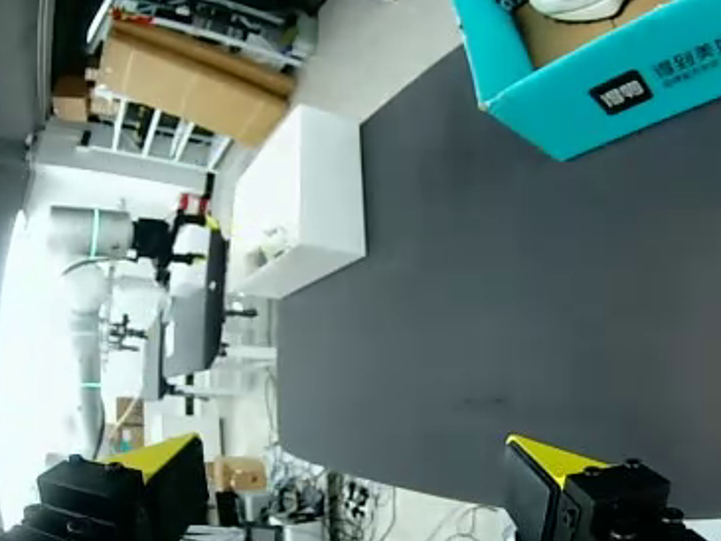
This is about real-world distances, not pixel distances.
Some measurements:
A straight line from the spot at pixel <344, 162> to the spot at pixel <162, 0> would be 3.17 m long.
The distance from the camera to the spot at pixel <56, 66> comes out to 3.49 m.
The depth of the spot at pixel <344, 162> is 0.80 m.
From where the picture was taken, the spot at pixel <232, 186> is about 4.37 m away.
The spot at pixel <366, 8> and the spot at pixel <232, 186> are 2.50 m apart.
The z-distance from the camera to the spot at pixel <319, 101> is 2.93 m.
